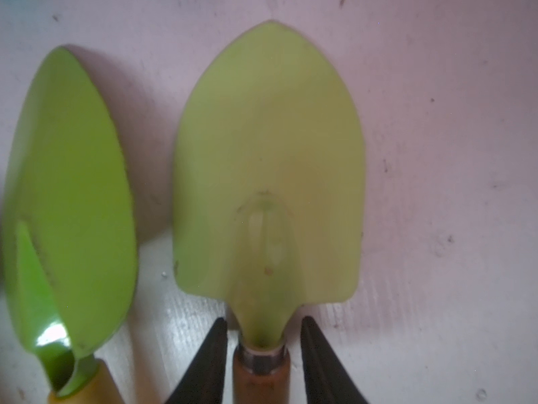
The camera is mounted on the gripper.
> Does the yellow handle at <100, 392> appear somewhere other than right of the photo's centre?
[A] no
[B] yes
B
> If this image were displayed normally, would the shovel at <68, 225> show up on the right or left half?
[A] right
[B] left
B
